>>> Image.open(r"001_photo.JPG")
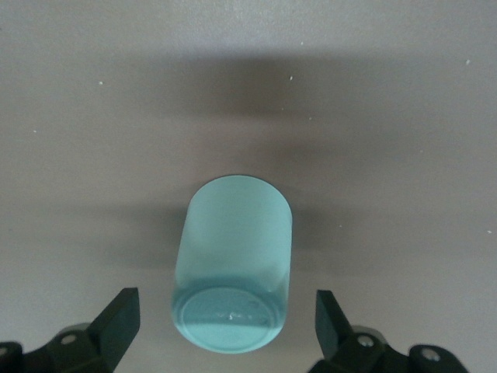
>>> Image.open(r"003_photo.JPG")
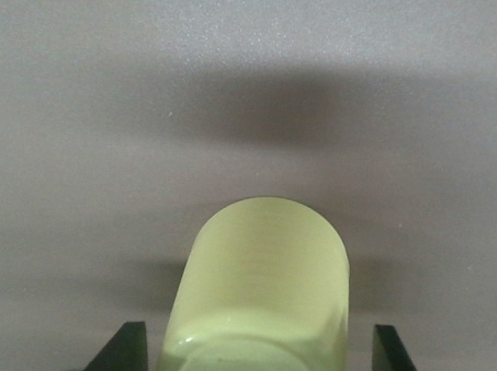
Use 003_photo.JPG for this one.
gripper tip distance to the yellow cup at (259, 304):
5 cm
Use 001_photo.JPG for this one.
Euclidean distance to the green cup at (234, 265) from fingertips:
4 cm
